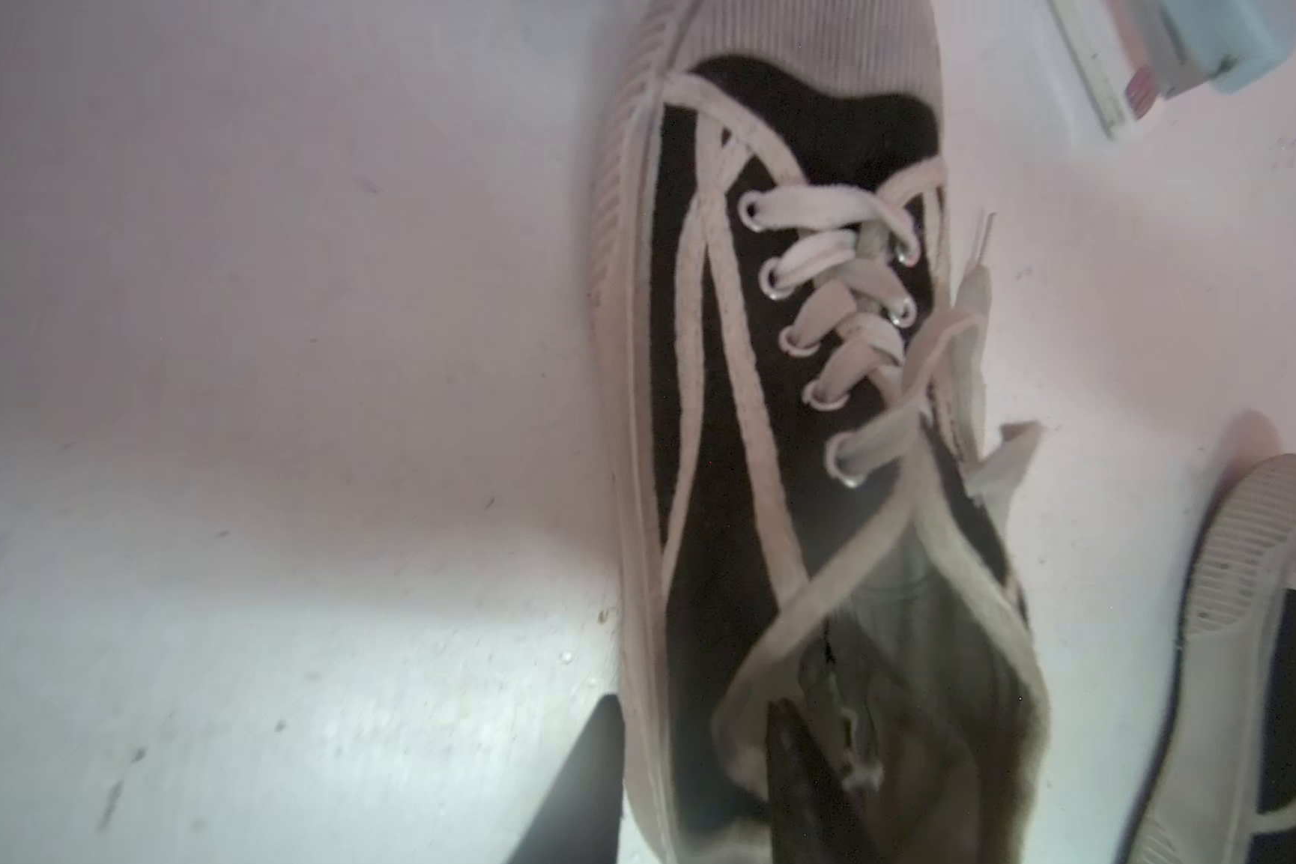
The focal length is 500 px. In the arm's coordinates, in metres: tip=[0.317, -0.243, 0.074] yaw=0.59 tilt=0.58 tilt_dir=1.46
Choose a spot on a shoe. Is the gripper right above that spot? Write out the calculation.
Shoe: at (1274, 813)
Where the gripper would land: (690, 727)
Error right in the image: about 0.263 m
Error up in the image: about -0.096 m
Image right, in the arm's axes = (cos(yaw), sin(yaw)) = (cos(0.59), sin(0.59)) = (0.831, 0.556)
Image up, in the arm's axes = (-sin(yaw), cos(yaw)) = (-0.556, 0.831)
Move = error right * image right + error up * image up = 0.263 * (0.831, 0.556) + (-0.096) * (-0.556, 0.831) = (0.272, 0.066) m
Goal = tip + move = (0.317, -0.243) + (0.272, 0.066) = (0.589, -0.177) m
Length of the move = sqrt(0.272^2 + 0.066^2) = 0.280 m
Lined up (within 0.02 m)? 0.280 >= 0.02, so no
